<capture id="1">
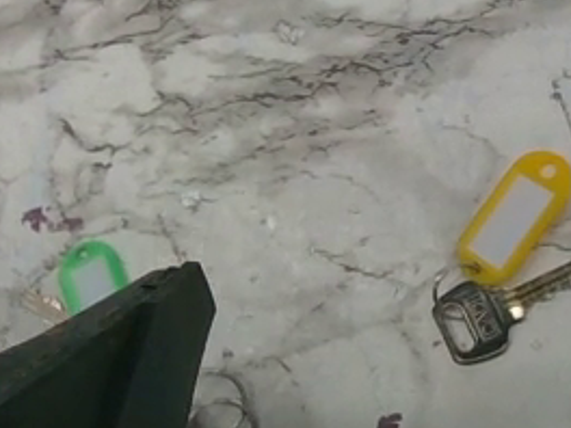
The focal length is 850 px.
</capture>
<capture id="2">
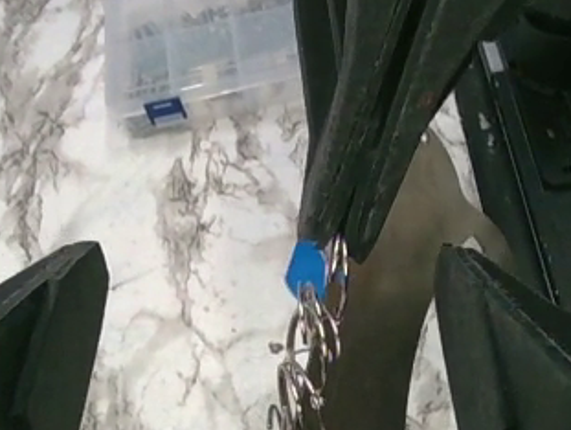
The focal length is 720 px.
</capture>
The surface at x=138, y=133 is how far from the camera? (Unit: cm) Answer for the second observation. 55.5 centimetres
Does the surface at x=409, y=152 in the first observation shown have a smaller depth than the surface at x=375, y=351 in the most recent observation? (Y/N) N
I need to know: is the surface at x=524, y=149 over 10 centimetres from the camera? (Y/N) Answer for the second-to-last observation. Y
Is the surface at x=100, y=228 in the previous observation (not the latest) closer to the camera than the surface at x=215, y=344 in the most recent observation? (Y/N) Y
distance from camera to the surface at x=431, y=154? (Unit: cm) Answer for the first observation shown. 28.1 centimetres
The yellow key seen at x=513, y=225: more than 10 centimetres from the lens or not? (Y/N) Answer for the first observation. Y
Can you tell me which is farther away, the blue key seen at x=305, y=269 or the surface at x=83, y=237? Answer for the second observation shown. the surface at x=83, y=237
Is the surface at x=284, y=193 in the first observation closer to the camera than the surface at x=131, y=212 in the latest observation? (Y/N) Y
